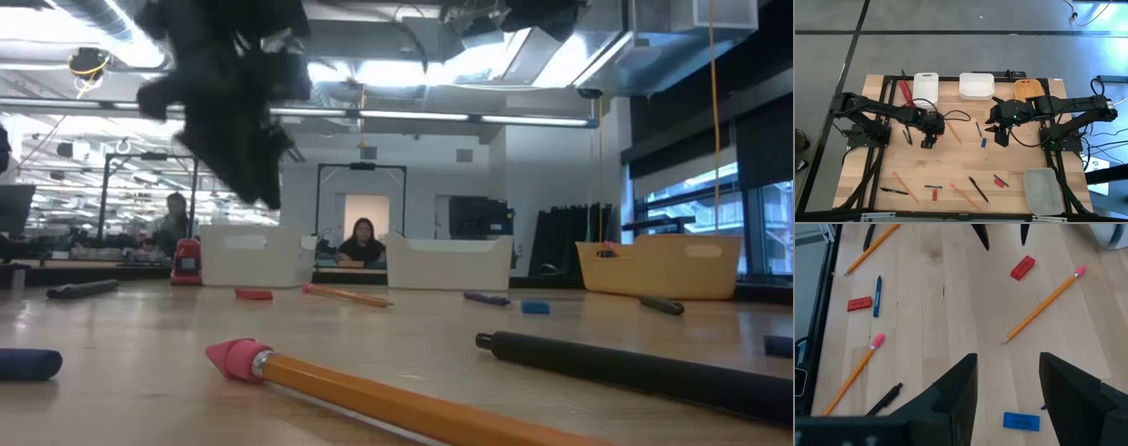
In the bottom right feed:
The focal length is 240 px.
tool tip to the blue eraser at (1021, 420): 25.1cm
